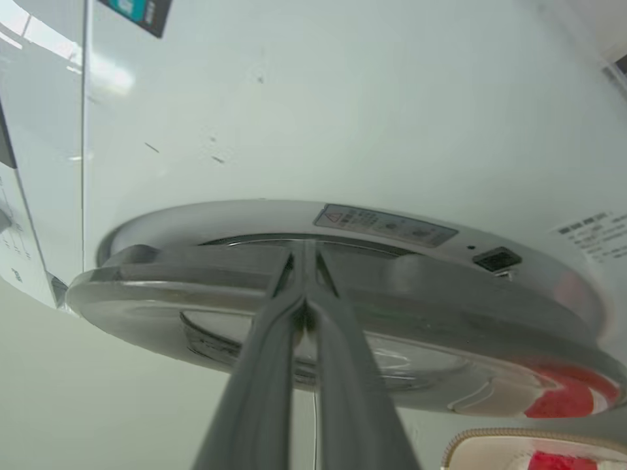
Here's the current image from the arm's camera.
[INFO] deeper of the point at (334, 123) and the point at (351, 221): the point at (351, 221)
[INFO] the point at (5, 89) depth: 13.8 cm
[INFO] the point at (482, 26) camera depth: 9.7 cm
[INFO] the point at (560, 242) distance to camera: 17.4 cm
[INFO] the point at (492, 21)–the point at (351, 221) distance: 10.8 cm
